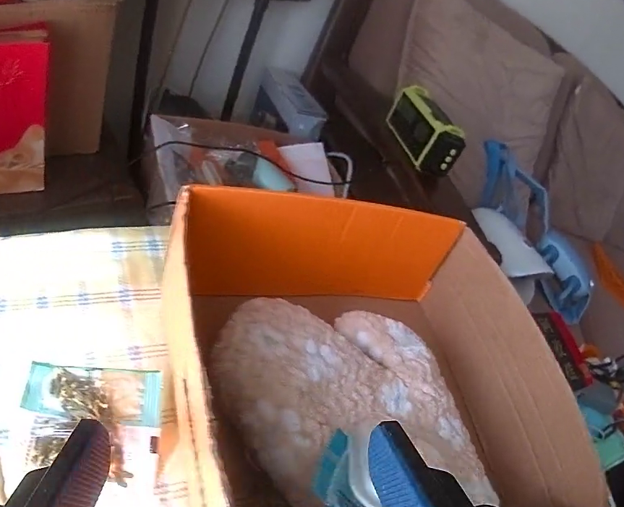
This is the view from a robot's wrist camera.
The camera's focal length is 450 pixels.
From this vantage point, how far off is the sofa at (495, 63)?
942 mm
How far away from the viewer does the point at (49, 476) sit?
70 mm
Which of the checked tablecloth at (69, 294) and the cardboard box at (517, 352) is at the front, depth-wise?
the checked tablecloth
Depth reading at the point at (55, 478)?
69 mm
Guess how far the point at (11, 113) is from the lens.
453 mm
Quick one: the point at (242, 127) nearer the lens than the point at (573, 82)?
yes
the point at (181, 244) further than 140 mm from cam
yes
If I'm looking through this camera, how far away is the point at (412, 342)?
305 mm
